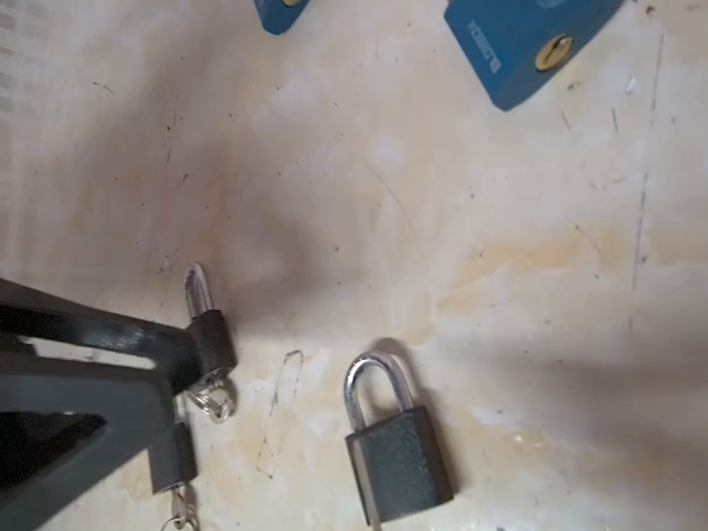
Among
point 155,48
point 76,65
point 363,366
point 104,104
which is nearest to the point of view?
point 363,366

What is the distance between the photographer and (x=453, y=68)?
16.0 centimetres

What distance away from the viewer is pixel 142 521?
291 millimetres

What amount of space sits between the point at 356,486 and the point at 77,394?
97 millimetres

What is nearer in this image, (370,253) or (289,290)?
(370,253)

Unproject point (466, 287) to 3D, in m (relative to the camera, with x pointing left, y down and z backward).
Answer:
(-0.035, 0.007, -0.149)

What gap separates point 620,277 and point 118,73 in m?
0.361

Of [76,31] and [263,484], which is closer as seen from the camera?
[263,484]

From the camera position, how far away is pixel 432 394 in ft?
0.506

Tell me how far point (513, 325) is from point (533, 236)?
0.024 m

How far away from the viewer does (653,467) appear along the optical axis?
0.357 ft

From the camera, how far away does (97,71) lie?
39.5 centimetres

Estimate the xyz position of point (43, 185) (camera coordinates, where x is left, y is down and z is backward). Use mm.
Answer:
(283, -67, -477)

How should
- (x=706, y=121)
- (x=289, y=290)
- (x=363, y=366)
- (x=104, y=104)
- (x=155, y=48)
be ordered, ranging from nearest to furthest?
(x=706, y=121), (x=363, y=366), (x=289, y=290), (x=155, y=48), (x=104, y=104)

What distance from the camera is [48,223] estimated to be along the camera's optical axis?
0.461 meters

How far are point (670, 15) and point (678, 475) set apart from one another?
0.101m

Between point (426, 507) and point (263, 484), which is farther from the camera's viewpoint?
point (263, 484)

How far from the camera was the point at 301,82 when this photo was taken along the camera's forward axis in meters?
0.215

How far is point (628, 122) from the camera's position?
0.394 feet

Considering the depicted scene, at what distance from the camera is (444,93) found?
0.162 metres

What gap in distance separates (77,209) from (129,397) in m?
0.332

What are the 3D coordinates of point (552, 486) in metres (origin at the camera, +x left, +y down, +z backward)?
(-0.053, 0.056, -0.125)

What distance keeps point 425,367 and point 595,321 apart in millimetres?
55
